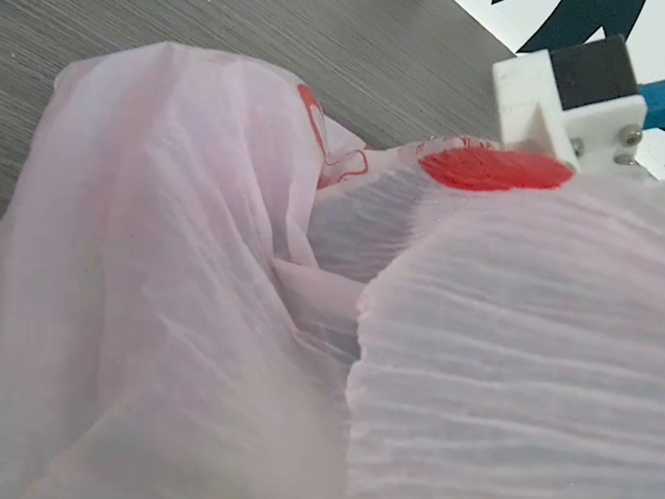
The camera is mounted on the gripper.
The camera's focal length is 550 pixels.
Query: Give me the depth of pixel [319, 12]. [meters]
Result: 0.445 meters
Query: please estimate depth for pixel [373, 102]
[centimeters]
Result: 43.2 centimeters
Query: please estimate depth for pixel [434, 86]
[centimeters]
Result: 50.0 centimeters
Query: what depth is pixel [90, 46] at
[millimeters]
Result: 300 millimeters
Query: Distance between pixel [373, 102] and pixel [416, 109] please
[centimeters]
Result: 5.0 centimeters
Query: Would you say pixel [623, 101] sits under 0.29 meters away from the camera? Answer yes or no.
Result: yes
